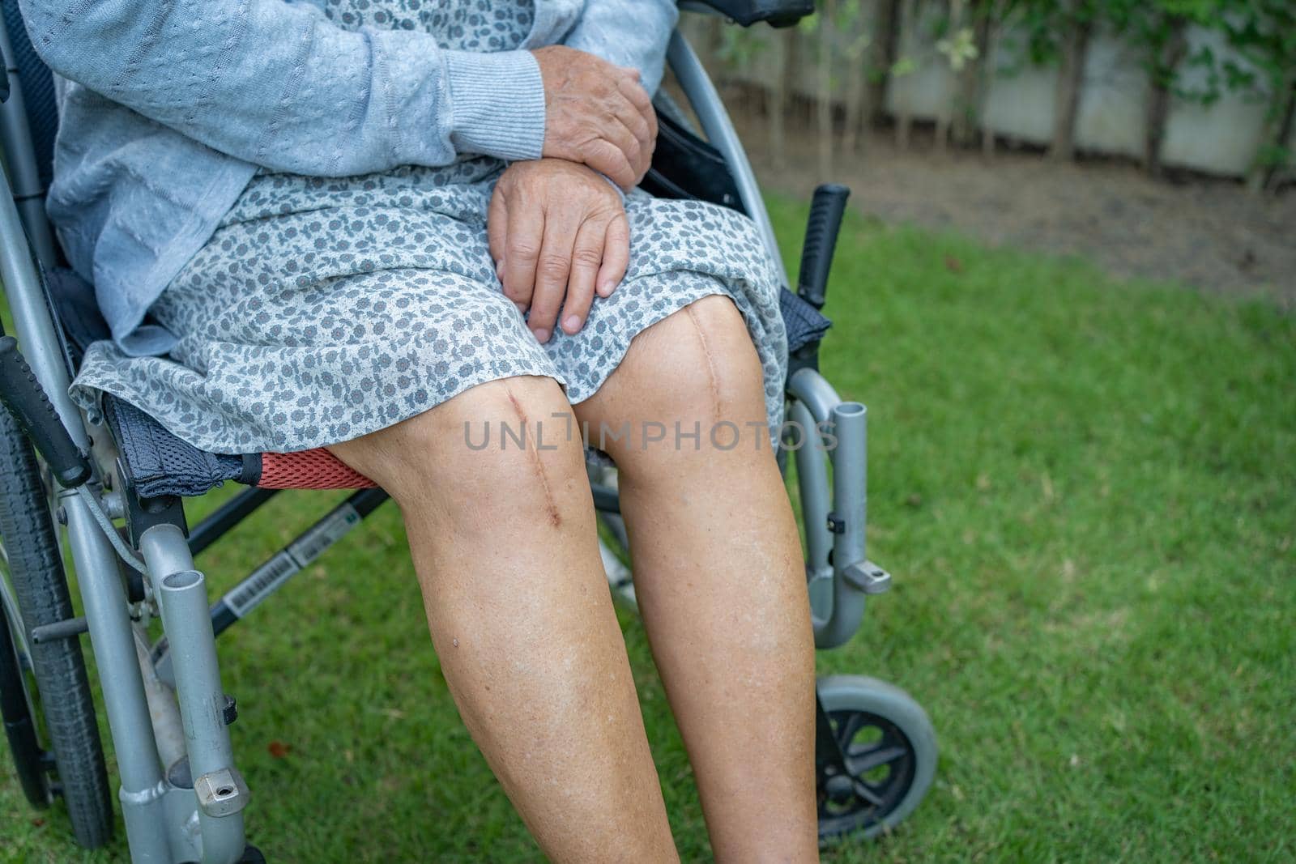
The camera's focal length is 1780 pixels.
What depth does the camera see the black foam grip @ (820, 241) at? Write numbers in words. One hundred thirty-nine centimetres.
